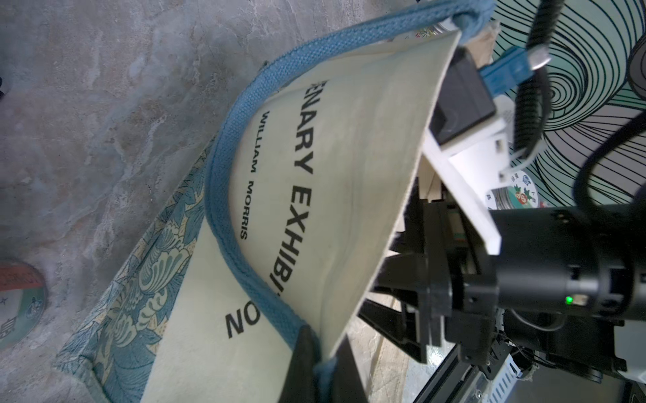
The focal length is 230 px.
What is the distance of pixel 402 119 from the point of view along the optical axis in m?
0.084

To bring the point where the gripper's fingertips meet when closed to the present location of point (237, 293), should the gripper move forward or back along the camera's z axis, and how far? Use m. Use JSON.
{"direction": "forward", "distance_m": 0.029}

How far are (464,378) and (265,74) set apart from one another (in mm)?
491

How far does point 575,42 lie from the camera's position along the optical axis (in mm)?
409

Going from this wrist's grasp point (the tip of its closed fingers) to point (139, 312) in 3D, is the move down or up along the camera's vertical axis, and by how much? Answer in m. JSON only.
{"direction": "down", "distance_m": 0.036}

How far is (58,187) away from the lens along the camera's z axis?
24.3cm

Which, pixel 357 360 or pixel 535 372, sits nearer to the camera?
pixel 357 360

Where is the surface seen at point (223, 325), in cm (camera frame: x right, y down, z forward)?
(-5.2, 6.2, 12.4)

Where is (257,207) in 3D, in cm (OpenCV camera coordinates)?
(-3.5, 0.1, 12.9)

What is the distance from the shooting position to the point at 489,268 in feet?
0.370

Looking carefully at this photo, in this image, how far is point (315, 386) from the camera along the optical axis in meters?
0.066

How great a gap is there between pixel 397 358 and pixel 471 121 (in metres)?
0.350

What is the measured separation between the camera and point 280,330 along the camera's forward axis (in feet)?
0.308

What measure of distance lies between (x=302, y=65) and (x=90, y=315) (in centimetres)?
30.6

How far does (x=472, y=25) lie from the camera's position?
9.6 centimetres

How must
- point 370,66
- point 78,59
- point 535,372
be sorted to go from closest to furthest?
point 370,66 < point 78,59 < point 535,372

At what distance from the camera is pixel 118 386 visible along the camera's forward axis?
18.1cm

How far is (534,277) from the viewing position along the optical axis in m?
0.122

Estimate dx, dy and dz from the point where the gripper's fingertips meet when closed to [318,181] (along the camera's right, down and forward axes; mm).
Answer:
(0, -61, 10)

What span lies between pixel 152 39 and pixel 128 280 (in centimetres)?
29.0

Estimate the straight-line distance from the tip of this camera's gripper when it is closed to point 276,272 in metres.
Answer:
0.032

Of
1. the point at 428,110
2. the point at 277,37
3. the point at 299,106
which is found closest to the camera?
the point at 428,110

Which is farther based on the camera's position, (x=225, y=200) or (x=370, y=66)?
(x=225, y=200)

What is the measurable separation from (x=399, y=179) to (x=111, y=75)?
37.3 cm

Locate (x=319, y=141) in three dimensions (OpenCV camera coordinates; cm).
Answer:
(0.0, -2.9, 10.9)

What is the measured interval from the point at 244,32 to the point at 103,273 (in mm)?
356

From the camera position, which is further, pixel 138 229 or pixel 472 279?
pixel 138 229
